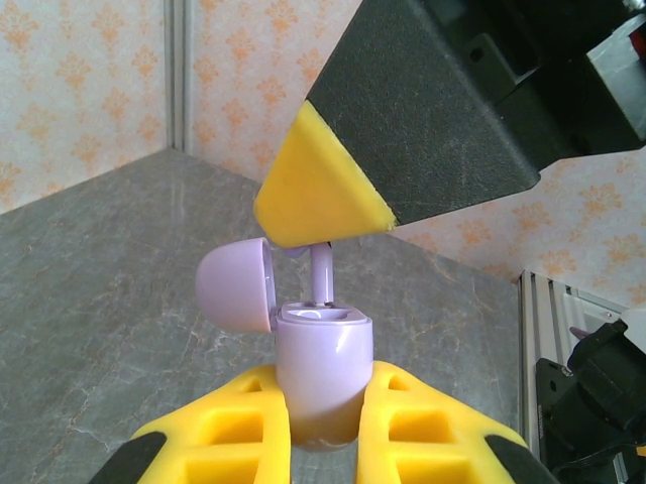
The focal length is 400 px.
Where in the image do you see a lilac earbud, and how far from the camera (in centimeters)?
[323, 274], 10.1 centimeters

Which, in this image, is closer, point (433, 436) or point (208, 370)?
point (433, 436)

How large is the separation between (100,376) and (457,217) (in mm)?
575

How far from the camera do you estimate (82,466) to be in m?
0.32

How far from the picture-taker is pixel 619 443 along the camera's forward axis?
36.9 centimetres

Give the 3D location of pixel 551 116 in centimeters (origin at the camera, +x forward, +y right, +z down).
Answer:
(9.1, 5.4, -2.9)

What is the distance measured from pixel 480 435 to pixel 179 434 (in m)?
0.05

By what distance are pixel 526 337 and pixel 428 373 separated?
0.18 metres

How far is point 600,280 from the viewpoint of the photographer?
2.110 ft

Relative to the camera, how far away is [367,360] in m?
0.08

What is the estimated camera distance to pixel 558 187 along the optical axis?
0.60 meters

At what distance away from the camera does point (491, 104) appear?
0.09 m

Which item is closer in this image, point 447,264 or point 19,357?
point 19,357

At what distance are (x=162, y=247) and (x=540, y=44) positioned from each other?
0.54 meters

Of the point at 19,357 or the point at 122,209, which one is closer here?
the point at 19,357

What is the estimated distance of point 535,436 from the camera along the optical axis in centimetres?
41.8

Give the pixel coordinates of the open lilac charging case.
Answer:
[321, 352]

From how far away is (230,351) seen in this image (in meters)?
0.43

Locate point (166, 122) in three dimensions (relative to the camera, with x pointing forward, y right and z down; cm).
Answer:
(80.8, -31.1, -24.6)
